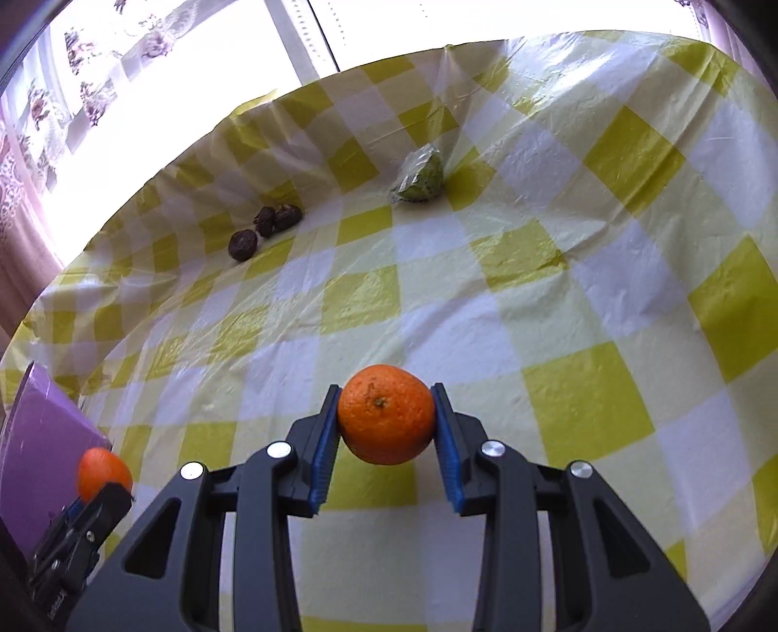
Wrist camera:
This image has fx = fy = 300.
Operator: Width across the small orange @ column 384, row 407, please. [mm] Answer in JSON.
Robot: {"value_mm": 34}
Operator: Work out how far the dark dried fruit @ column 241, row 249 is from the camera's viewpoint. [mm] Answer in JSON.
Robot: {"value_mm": 321}
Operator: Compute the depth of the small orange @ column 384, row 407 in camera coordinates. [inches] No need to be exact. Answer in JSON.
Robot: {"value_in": 4}
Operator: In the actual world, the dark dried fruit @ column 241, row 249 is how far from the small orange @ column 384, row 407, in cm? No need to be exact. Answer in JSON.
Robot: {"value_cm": 31}
